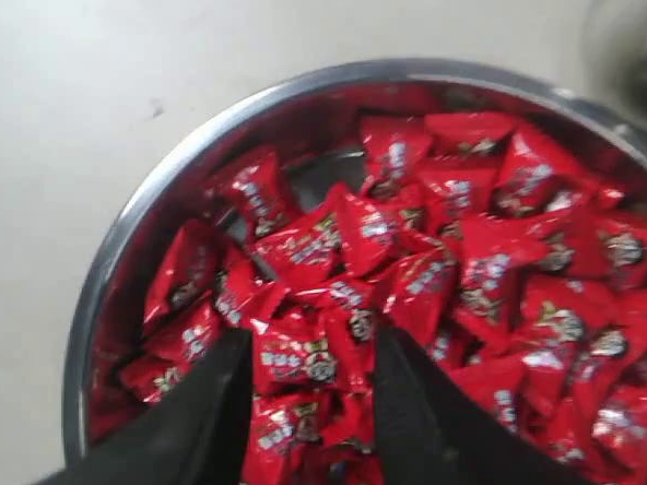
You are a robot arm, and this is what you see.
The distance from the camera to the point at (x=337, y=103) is nineteen centimetres.
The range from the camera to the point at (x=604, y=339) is nineteen centimetres.
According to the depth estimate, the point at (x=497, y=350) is eighteen centimetres from the camera.
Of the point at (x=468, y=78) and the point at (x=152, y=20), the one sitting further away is the point at (x=152, y=20).
